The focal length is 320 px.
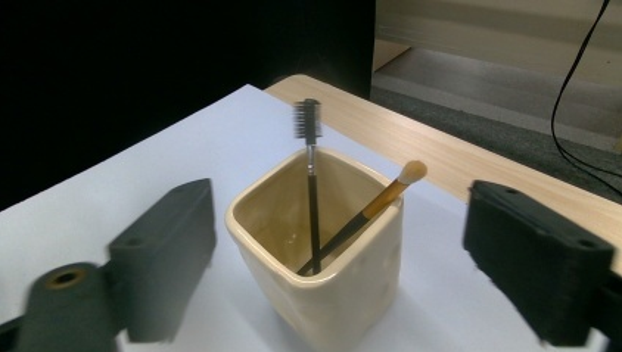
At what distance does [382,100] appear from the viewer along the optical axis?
161.0cm

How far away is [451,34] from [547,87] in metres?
0.577

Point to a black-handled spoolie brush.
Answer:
[308, 148]

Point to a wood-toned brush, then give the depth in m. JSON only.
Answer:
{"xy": [381, 202], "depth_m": 0.169}

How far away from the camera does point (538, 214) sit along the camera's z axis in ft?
0.239

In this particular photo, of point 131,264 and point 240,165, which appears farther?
point 240,165

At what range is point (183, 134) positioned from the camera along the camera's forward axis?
0.454 m

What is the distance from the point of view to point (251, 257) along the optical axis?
0.173 meters

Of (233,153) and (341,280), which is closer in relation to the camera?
(341,280)

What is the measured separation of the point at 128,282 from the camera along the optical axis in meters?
0.064

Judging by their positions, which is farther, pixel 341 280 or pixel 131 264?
pixel 341 280

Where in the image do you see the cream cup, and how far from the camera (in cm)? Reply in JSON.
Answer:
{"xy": [323, 287], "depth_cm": 14.8}

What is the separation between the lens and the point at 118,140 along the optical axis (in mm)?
739

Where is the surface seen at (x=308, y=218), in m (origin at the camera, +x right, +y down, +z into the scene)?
(-0.002, 0.033, 0.248)

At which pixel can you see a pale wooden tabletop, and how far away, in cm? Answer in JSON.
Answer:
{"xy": [441, 161], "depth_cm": 36.5}

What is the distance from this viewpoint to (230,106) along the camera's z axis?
19.26 inches

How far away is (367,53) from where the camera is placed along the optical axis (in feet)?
4.133

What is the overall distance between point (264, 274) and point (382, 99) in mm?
1558

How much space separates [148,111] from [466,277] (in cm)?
75.7

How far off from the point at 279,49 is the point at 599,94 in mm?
1385

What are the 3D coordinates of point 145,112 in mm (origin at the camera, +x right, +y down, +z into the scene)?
(-392, -150, 751)
